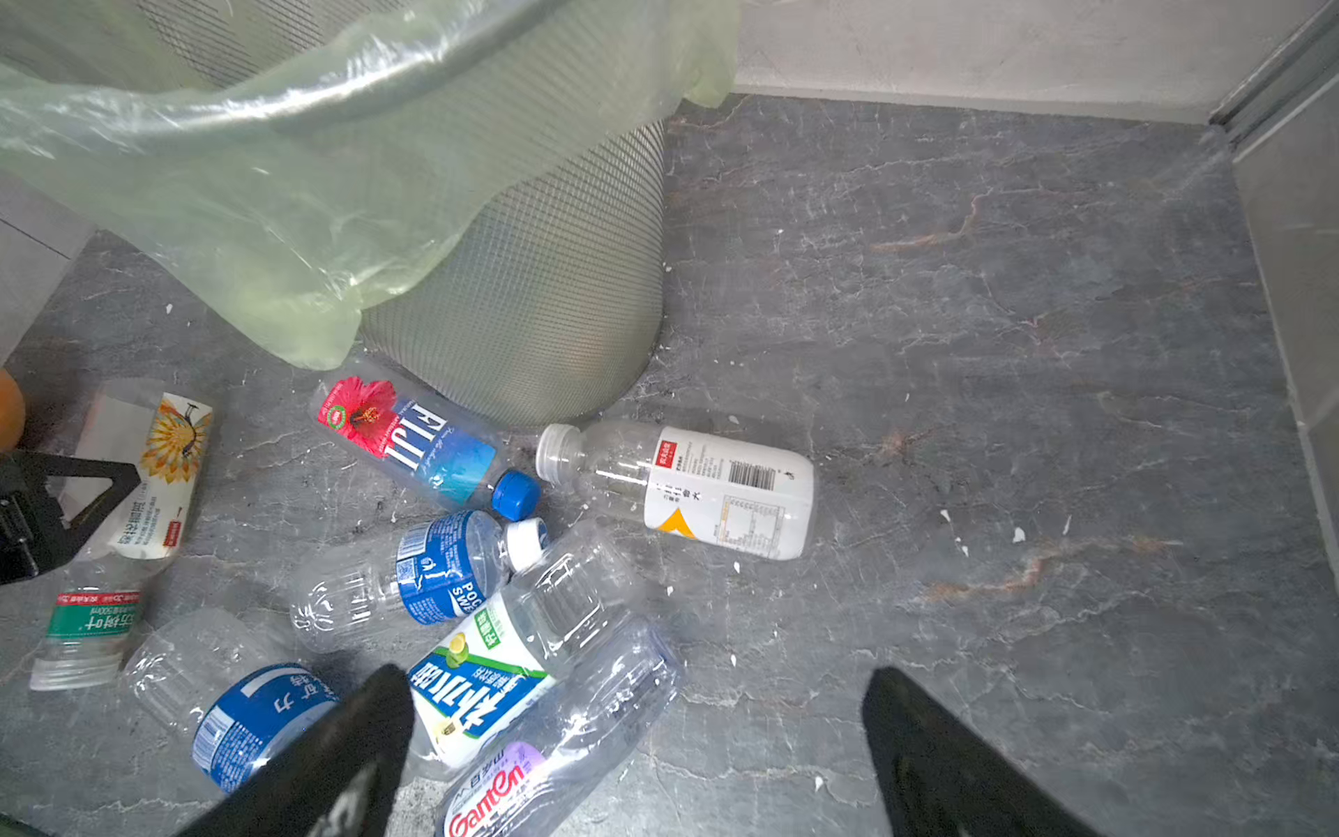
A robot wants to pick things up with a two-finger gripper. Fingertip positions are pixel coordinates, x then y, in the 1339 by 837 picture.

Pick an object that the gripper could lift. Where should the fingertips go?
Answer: [[653, 546], [682, 421]]

